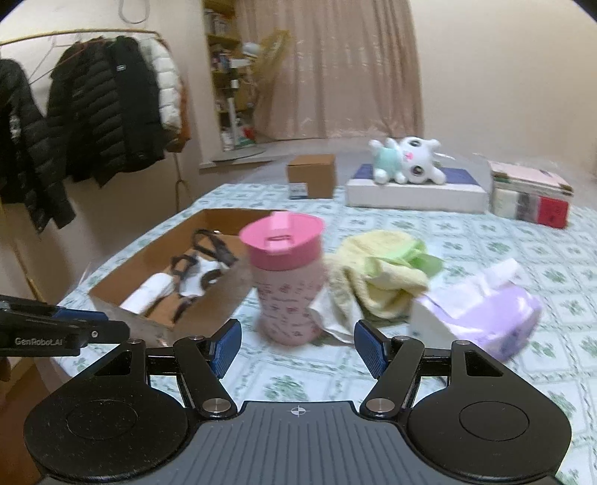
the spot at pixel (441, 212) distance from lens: 23.9 in
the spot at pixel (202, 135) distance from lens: 70.4 in
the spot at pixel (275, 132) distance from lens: 91.6 in
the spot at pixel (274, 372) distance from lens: 11.5 in
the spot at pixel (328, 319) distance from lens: 12.3 in
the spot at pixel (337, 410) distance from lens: 2.2 in
